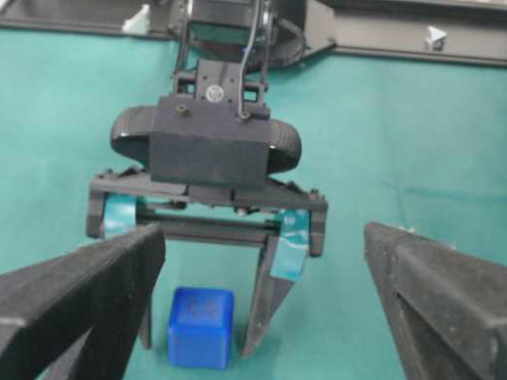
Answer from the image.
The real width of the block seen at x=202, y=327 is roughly 4cm.
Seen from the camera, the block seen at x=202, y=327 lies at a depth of 39cm.
